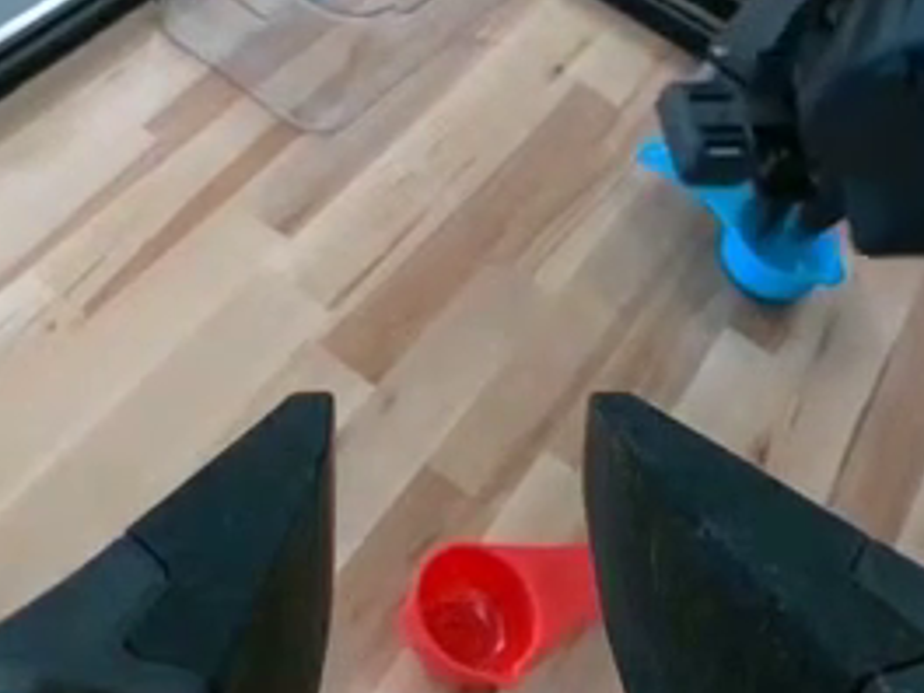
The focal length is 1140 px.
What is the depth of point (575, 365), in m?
0.623
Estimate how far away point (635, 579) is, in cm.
9.2
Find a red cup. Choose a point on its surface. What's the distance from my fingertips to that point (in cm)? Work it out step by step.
Where the fingertips would meet: at (477, 448), depth: about 11.0 cm
Red cup: at (498, 603), depth: about 51.5 cm
Ahead = object depth - fingertip depth = 51.5 - 11.0 = 40.5 cm
Right of the fingertips: about 4.8 cm
Down from the fingertips: about 14.1 cm
Straight-line distance = sqrt(ahead^2 + right^2 + down^2) = sqrt(40.5^2 + 4.8^2 + 14.1^2) = 43.2 cm
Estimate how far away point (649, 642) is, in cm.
8.9
